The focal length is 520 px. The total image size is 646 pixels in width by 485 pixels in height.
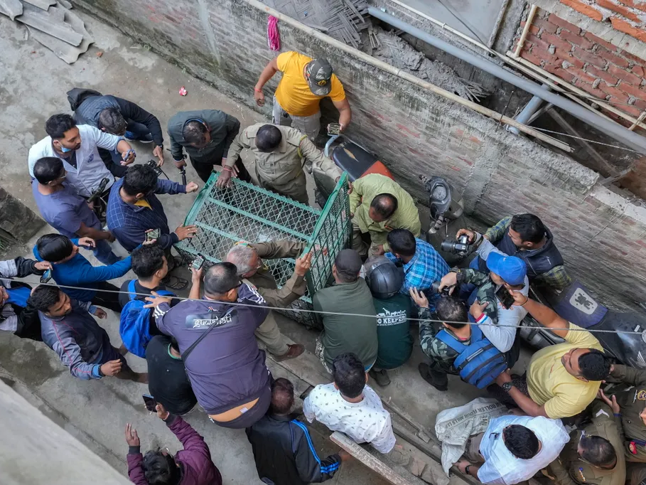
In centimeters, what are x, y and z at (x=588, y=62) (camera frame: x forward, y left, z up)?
(426, -217, 147)

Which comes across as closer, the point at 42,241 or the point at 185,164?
the point at 42,241

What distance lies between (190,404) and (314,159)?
2.29 m

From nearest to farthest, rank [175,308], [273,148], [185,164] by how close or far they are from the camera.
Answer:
[175,308] → [273,148] → [185,164]

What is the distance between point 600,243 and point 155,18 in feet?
17.8

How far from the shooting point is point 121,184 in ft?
14.3

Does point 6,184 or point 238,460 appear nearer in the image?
point 238,460

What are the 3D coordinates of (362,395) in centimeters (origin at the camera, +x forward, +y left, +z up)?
(374, -28, -110)

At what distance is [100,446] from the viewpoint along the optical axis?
15.2ft

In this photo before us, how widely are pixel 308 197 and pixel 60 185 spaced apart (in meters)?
2.30

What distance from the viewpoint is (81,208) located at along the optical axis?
451 cm

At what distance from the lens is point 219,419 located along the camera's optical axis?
12.3 feet

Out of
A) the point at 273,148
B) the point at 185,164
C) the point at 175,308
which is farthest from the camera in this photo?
the point at 185,164

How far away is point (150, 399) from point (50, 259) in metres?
1.36

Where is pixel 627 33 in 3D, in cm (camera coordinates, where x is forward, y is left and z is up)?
(338, -197, 135)

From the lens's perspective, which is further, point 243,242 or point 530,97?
point 530,97

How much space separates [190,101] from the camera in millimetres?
6364

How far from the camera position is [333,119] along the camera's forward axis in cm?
578

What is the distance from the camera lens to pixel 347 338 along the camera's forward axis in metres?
4.03

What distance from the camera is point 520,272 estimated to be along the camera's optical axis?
12.9ft

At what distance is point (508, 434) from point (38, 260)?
3.82m

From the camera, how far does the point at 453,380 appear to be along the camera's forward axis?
4956 mm

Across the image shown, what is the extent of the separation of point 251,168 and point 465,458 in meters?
3.71
